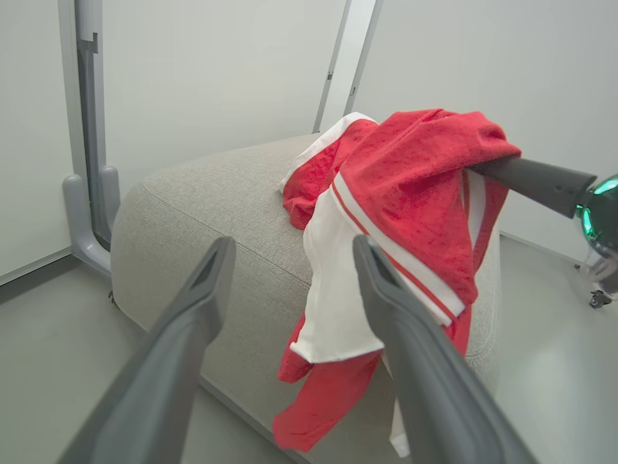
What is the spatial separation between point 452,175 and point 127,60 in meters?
0.69

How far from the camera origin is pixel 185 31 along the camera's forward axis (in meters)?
0.68

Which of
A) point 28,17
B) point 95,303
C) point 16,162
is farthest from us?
point 95,303

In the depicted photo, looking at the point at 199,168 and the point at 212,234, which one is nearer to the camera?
the point at 212,234

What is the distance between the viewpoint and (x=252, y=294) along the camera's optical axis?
1.188ft

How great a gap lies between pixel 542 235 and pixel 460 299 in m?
1.45

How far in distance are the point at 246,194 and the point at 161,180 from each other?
0.14 m

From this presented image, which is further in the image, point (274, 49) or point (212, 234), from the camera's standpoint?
point (274, 49)

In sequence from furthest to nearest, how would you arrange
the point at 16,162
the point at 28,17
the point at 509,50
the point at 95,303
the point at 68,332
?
the point at 509,50 → the point at 95,303 → the point at 68,332 → the point at 16,162 → the point at 28,17

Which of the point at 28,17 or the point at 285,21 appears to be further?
the point at 285,21

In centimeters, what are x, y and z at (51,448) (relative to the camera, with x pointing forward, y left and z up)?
(43.2, 37.1, -31.3)

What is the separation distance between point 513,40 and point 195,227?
1231mm

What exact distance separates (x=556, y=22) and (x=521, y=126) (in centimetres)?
33.3

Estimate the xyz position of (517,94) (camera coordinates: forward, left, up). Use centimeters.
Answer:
(108.3, -73.6, 48.6)

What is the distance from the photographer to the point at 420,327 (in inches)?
2.78

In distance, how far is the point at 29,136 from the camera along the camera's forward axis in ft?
1.67

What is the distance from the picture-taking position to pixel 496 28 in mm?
1041

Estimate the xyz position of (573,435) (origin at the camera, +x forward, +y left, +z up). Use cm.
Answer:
(62.3, -53.5, -41.2)

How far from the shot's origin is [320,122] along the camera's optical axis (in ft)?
5.07

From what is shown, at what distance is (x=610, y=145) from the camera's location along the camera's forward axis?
1.00m

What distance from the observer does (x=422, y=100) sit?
1.25 meters

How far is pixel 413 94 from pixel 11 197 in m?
1.30

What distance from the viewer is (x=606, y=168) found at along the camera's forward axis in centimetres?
102.0
